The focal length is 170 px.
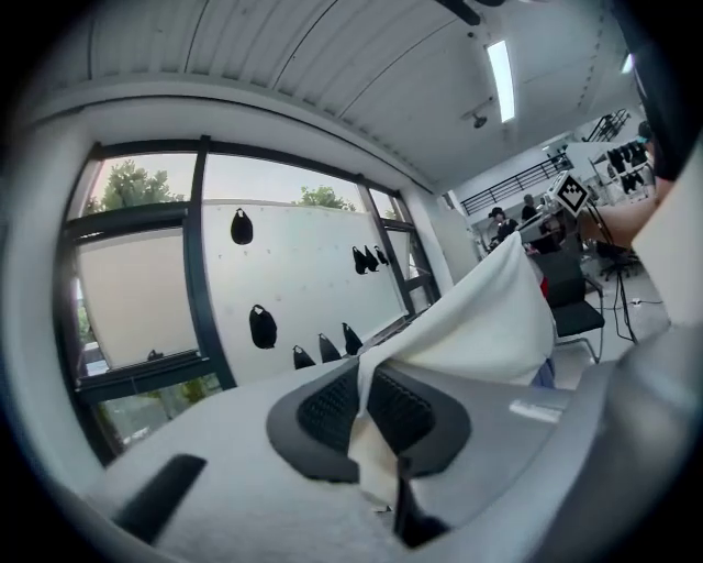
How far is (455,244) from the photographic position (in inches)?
82.59

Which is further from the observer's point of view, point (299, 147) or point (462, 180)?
point (462, 180)

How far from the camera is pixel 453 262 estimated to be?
7.087 feet

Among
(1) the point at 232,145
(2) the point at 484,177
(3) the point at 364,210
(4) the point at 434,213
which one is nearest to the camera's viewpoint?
(1) the point at 232,145

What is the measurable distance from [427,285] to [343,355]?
1824 millimetres

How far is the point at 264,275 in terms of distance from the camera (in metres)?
0.954

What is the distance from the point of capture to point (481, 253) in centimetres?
218.4

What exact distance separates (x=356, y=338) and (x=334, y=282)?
1.535 feet

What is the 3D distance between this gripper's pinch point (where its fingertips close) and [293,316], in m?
1.006

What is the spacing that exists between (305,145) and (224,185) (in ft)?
2.634

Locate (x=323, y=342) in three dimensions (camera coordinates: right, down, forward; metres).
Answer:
(-0.227, 0.443, 1.066)

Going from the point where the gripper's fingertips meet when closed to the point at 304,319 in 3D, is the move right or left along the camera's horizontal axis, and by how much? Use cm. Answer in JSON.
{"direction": "left", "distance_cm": 35.2}

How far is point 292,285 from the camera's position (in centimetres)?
106.3

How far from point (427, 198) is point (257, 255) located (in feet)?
9.532

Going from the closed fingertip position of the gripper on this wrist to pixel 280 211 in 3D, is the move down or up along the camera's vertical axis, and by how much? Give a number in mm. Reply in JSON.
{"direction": "up", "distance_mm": 548}

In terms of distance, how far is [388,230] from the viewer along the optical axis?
6.838ft

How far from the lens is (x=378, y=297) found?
1.573 meters

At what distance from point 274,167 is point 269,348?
1.432m

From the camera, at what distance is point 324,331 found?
1.114m

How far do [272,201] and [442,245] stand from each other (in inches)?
85.84

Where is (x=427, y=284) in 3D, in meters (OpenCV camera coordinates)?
(1.090, 0.112, 2.447)

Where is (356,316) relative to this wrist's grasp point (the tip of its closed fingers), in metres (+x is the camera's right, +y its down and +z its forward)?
(-0.013, 0.268, 1.228)

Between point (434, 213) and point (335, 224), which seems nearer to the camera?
point (335, 224)

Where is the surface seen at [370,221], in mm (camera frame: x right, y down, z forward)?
(157, -638, 1852)

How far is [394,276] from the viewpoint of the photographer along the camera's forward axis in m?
1.791

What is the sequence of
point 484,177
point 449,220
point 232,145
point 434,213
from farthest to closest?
1. point 484,177
2. point 434,213
3. point 449,220
4. point 232,145
